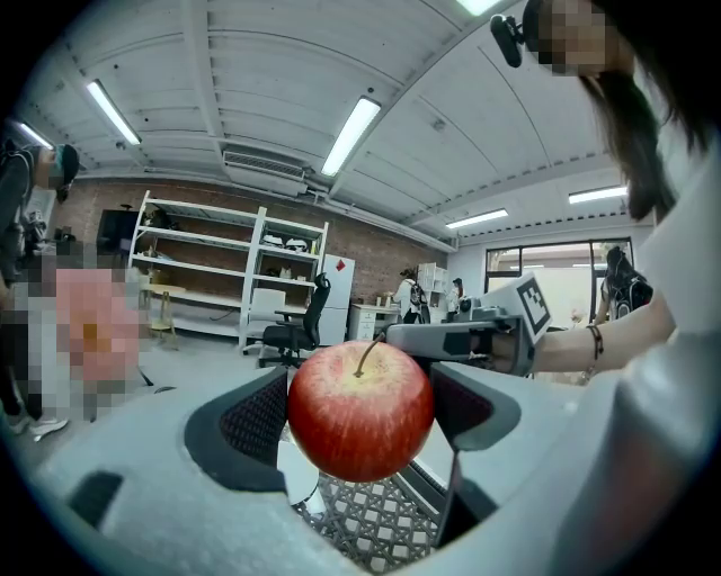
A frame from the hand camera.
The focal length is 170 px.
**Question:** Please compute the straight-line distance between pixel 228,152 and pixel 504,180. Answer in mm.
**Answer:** Around 4162 mm.

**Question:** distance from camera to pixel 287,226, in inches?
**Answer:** Looks like 99.5 in.

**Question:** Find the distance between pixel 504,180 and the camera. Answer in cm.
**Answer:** I'd estimate 192.9 cm.

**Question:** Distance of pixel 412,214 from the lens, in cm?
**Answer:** Pixel 412,214 sits about 373.8 cm away.

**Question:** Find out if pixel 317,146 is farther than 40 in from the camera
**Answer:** yes

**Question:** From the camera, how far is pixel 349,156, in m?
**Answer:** Roughly 2.098 m.

